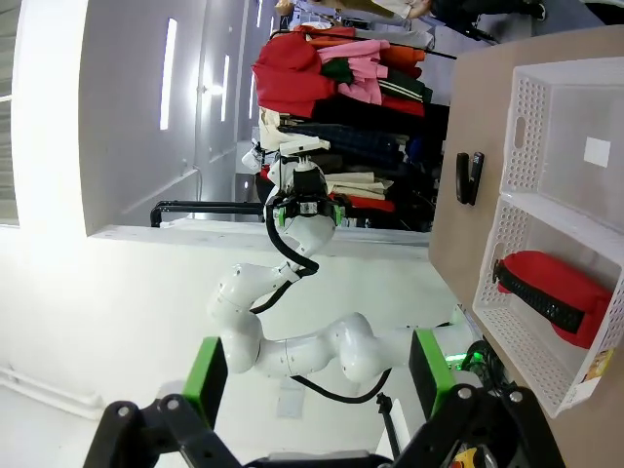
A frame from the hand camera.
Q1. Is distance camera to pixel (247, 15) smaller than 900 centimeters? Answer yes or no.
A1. yes

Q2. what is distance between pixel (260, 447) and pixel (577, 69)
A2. 320 centimeters

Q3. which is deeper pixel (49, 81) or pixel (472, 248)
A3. pixel (49, 81)

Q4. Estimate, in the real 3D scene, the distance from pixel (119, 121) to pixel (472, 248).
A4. 237 centimeters

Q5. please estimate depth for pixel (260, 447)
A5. 268 centimeters

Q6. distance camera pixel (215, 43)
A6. 380 centimeters

